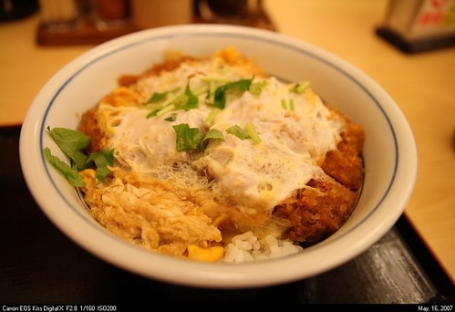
Operator: From the image, estimate how long the parsley garnish at x=77, y=156 really is.
Robot: 1.3 inches
Operator: The food in bowl — how long is it?
Robot: 5.4 inches
Operator: How long does the cooked egg topping measure from end to end?
Robot: 4.2 inches
